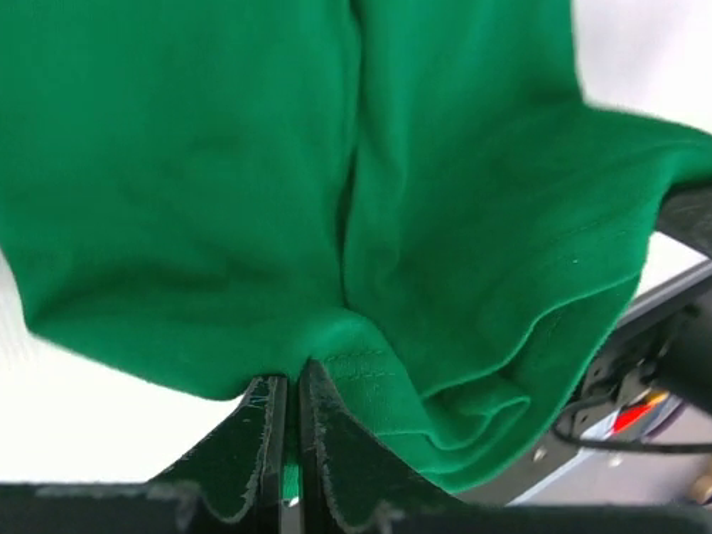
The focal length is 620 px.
1. Compare the depth of pixel column 670, row 104 and pixel column 105, row 192. Which is farther?
pixel column 670, row 104
2. What's the distance between pixel column 105, row 192 and pixel column 670, row 104? Use cm.
29.3 cm
3. Depth to pixel column 76, row 303, please. Use cm.
16.5 cm
4. Work out how far pixel column 175, row 44 is from pixel column 76, row 303. Use cm.
7.5 cm
5. Between pixel column 175, row 44 and pixel column 651, row 290, which is nearer the lens?
pixel column 175, row 44
6. 10 cm — is pixel column 550, row 416 closer than that to the camera? Reply YES or NO.
NO
7. Is the gap between the camera and pixel column 178, row 213 smaller than 9 cm? Reply YES or NO.
NO
